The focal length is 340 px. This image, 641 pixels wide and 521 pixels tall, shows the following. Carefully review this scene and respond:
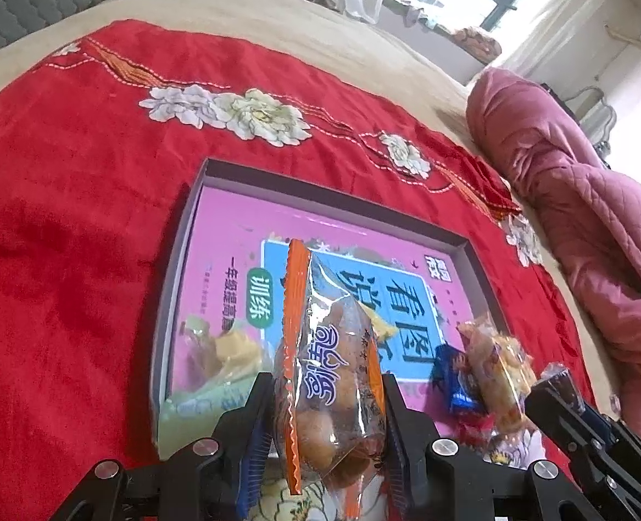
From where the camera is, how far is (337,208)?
1.069 feet

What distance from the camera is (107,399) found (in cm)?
14.7

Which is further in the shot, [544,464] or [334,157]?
[334,157]

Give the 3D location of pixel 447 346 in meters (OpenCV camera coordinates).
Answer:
(0.111, 0.073, 0.273)

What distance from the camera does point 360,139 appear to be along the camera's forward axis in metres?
0.450

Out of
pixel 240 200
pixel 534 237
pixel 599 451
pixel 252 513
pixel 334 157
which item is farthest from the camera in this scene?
pixel 534 237

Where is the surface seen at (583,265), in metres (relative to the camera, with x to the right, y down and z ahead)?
(0.570, -0.005, 0.577)

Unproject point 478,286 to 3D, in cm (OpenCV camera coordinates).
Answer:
(17.4, 2.6, 34.6)

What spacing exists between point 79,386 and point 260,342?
0.119 m

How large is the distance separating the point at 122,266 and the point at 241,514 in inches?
7.29

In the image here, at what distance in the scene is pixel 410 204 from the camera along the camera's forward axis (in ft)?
1.347

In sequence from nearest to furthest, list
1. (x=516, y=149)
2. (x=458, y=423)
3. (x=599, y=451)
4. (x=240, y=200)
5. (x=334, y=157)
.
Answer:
1. (x=599, y=451)
2. (x=458, y=423)
3. (x=240, y=200)
4. (x=334, y=157)
5. (x=516, y=149)

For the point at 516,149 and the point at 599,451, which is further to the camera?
the point at 516,149

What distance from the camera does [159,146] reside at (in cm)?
28.2

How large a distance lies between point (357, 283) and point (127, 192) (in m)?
0.205

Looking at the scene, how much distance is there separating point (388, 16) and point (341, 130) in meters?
2.575

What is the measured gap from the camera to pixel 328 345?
8.9 cm

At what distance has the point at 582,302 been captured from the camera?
56.0cm

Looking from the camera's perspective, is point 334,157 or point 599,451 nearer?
point 599,451

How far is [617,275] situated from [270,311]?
73.6cm

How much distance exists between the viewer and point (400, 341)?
0.267 m

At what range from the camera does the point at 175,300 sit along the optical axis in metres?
0.204

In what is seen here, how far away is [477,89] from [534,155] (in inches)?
8.78
